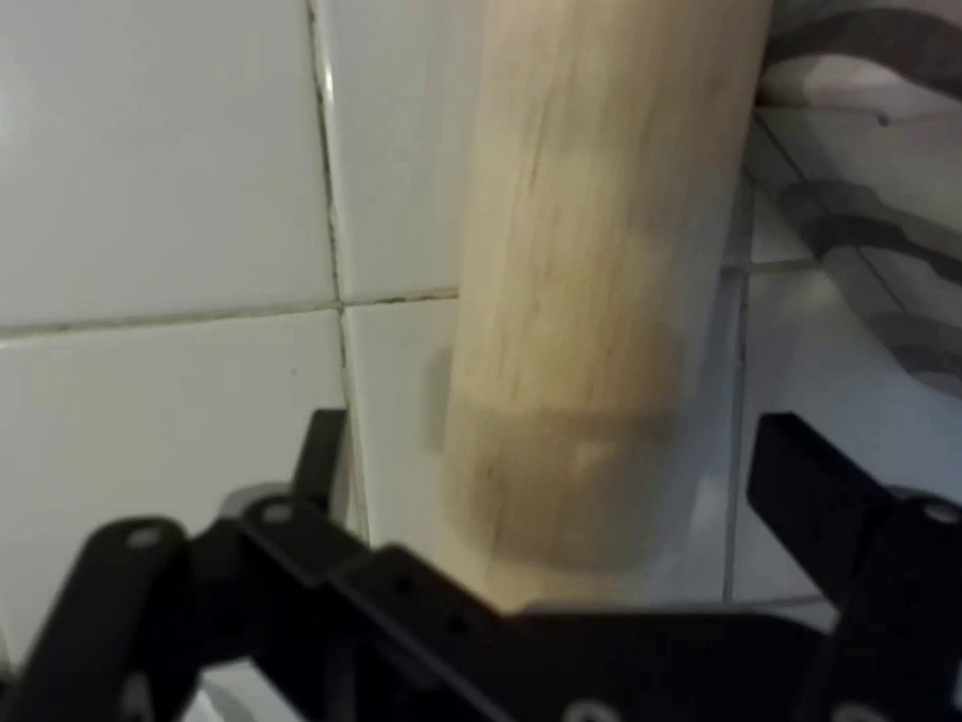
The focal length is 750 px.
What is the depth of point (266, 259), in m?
0.20
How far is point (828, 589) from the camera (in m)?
0.13
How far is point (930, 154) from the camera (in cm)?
12.0
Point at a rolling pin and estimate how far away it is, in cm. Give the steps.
Location: (589, 238)
Edge pixels: (460, 272), (711, 302)
Size in the image = √((711 − 460)² + (302 − 272)²) = 253 px
Real size ≈ 5.4 cm
Depth = focal length × real size ÷ size in the image = 750 × 5.4 ÷ 253 = 16.0 cm
